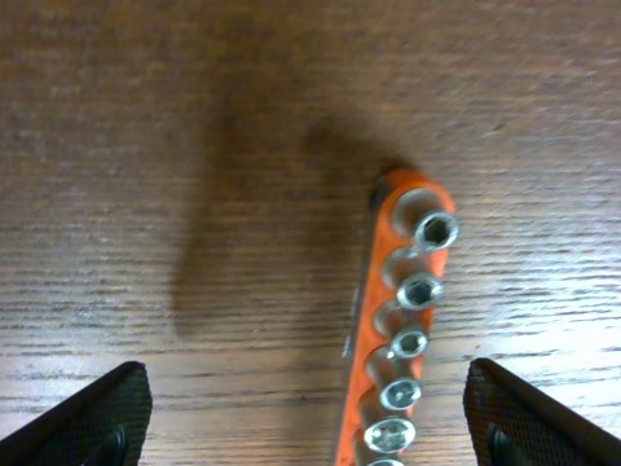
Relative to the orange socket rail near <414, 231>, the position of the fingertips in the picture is lower.
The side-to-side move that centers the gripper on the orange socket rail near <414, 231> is 2.0 centimetres to the right.
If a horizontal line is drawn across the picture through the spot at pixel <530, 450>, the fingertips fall above it.
